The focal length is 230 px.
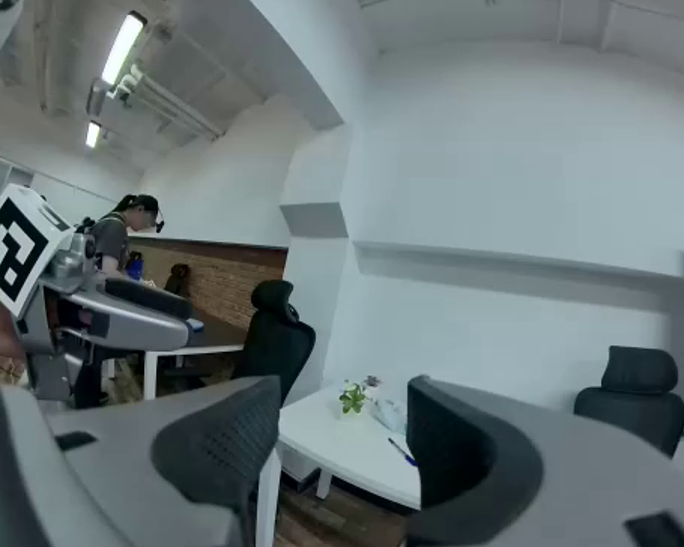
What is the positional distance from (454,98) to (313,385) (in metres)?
1.814

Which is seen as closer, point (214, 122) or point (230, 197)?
point (230, 197)

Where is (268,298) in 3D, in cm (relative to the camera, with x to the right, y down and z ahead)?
(-35.7, 12.1, 107.2)

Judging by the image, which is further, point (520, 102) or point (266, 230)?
point (266, 230)

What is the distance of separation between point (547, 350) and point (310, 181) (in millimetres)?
1460

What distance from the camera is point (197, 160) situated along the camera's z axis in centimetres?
258.9

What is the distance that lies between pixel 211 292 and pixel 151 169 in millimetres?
4227

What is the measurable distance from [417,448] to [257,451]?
0.064 meters

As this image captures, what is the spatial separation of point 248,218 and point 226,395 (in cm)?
187.4

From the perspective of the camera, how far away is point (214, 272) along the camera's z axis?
2.061 meters

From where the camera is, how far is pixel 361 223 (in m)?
1.189

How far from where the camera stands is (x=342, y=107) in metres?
1.115

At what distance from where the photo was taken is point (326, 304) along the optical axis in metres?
1.164

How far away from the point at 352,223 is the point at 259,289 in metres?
0.595

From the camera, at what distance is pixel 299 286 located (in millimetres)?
1269

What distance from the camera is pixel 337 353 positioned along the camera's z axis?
1187mm

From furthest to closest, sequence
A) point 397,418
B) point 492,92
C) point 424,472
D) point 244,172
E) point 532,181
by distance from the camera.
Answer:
point 244,172, point 492,92, point 532,181, point 397,418, point 424,472

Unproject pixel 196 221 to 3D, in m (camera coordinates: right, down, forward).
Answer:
(-1.572, -0.551, 2.184)

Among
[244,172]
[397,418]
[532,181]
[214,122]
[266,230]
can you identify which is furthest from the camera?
[214,122]

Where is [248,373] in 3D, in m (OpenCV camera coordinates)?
(-0.486, 0.522, 1.089)

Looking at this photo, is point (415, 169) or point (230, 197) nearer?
point (415, 169)

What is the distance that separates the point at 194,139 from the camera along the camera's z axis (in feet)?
9.541

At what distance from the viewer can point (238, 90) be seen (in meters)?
1.990
